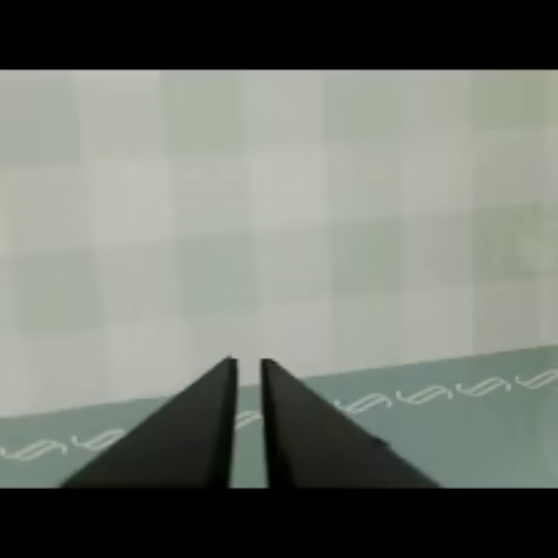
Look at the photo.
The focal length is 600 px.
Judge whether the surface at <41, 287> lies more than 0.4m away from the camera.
no
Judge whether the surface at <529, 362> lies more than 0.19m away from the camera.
yes
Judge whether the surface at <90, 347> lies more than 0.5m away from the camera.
no
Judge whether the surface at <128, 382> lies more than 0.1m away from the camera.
yes
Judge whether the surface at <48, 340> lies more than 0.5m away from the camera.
no
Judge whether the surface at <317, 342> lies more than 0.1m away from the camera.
yes
